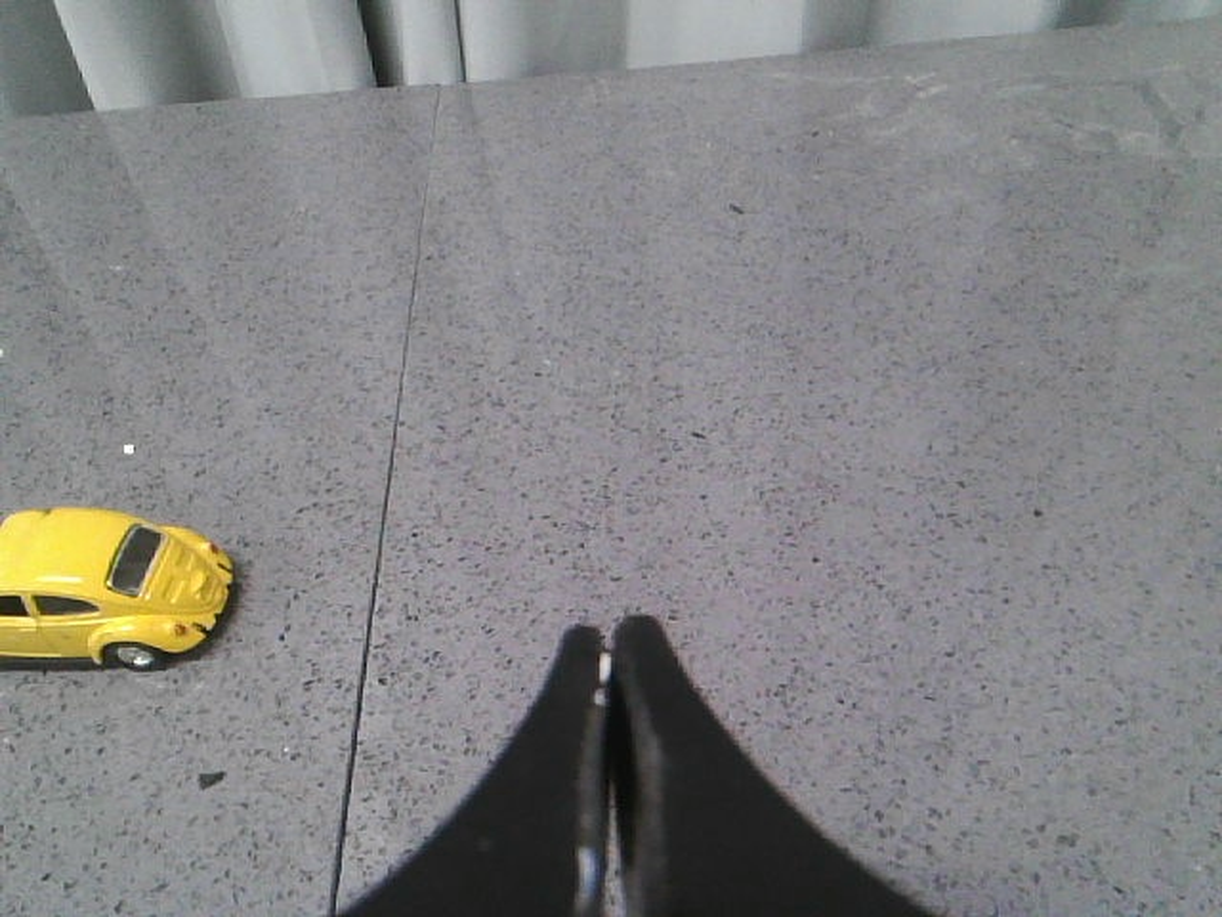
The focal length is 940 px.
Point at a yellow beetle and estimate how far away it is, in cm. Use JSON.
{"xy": [111, 587], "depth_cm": 29.6}
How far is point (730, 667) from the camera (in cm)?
29.9
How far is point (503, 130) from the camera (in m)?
0.58
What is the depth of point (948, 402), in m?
0.38
